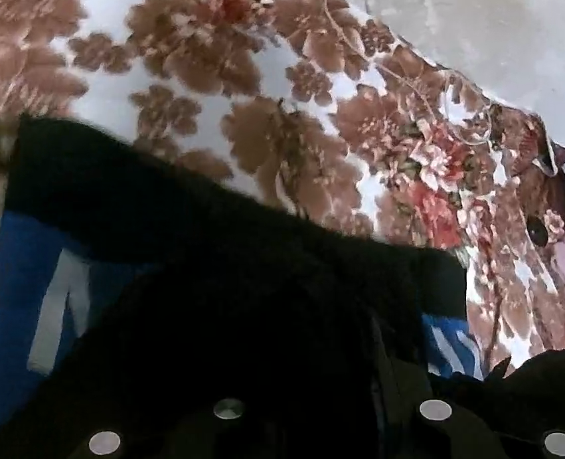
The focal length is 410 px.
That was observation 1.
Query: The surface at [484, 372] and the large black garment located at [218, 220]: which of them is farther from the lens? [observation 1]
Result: surface at [484, 372]
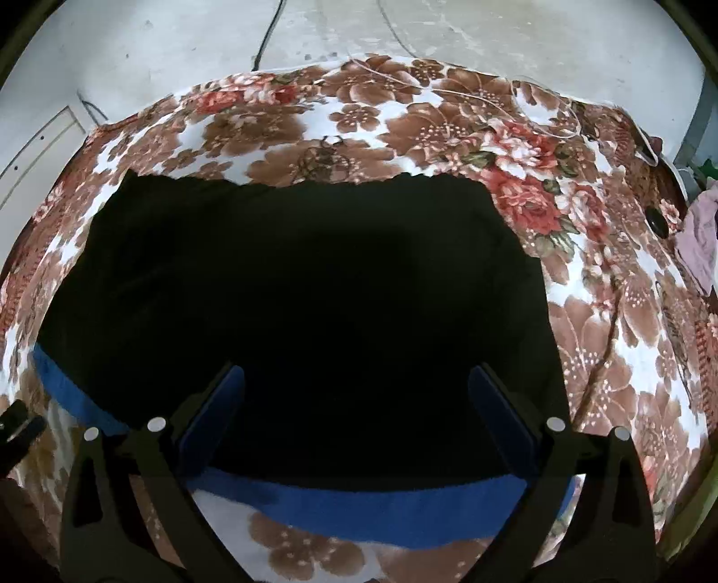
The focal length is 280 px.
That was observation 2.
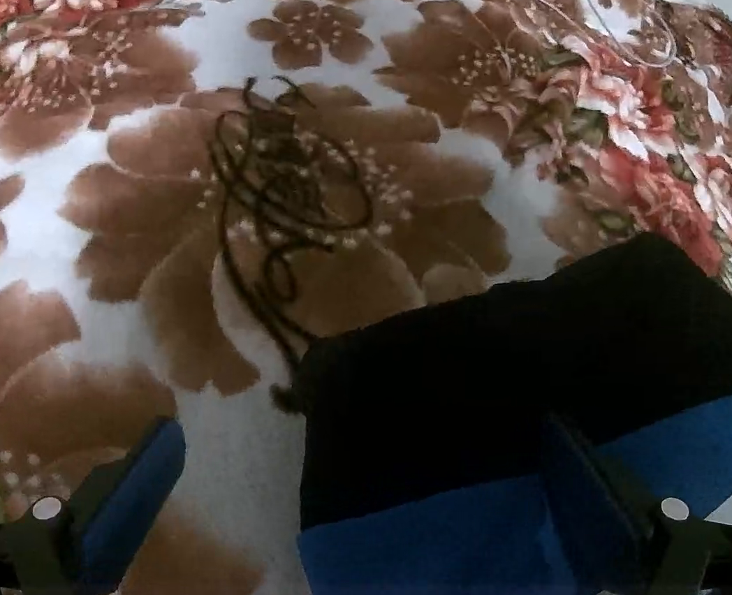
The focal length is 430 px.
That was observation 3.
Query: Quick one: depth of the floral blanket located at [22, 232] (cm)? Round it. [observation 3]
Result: 15
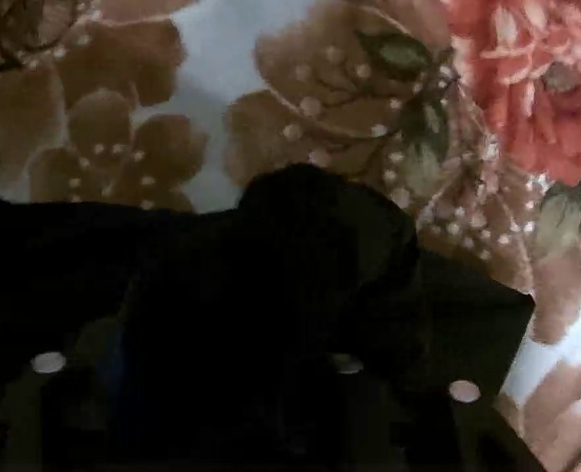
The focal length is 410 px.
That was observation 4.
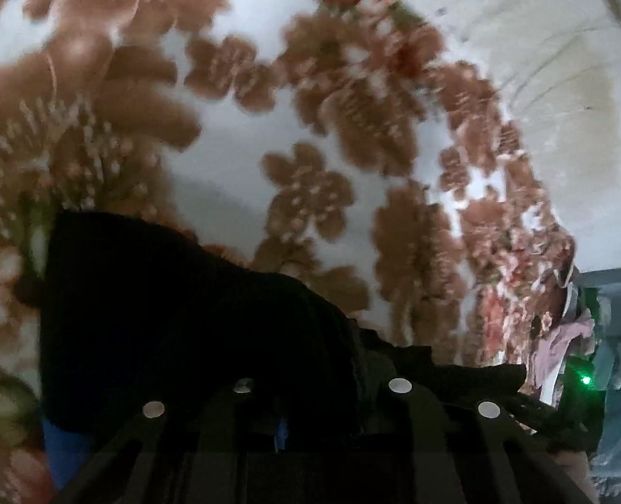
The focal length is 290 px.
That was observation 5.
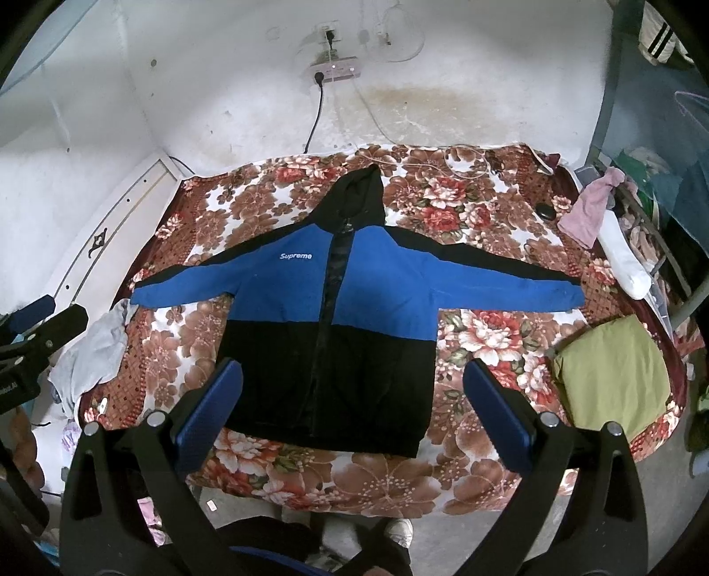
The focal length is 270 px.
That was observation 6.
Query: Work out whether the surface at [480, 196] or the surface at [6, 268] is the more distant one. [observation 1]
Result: surface at [480, 196]
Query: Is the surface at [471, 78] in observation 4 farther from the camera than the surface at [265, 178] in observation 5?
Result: nope
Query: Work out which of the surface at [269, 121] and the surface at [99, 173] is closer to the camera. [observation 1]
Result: surface at [99, 173]
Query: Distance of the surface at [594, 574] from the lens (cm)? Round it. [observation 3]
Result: 7
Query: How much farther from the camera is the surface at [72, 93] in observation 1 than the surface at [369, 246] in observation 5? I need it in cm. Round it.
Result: 12
